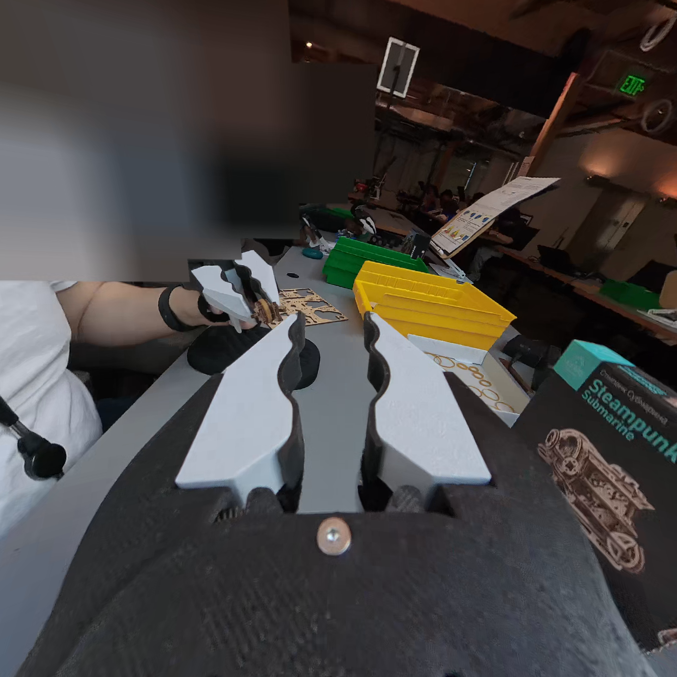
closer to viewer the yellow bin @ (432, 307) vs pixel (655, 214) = The yellow bin @ (432, 307)
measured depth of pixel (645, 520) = 213 millimetres
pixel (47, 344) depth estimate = 292 millimetres
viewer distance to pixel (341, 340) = 539 millimetres
